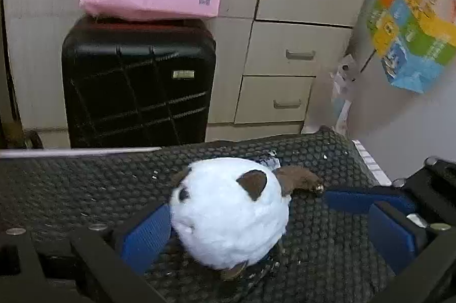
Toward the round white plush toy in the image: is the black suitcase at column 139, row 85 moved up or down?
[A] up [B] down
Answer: [B]
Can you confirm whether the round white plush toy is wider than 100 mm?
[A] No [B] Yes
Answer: [A]
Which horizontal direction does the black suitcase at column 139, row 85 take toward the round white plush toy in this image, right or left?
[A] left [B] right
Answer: [B]
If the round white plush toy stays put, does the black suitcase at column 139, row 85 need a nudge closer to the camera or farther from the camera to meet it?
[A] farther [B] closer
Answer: [B]
